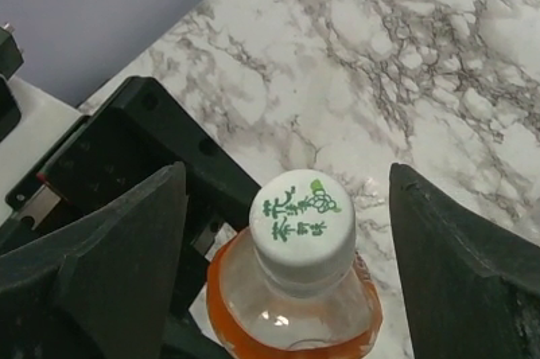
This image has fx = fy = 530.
1. If the picture were flipped upside down, would the bottle at x=294, y=307 be below the whitish round plastic cap at x=303, y=213?
no
2. If each object's y is its pixel distance from the top edge of the image, which is farther from zero, the whitish round plastic cap at x=303, y=213 or the bottle at x=294, y=307?
the bottle
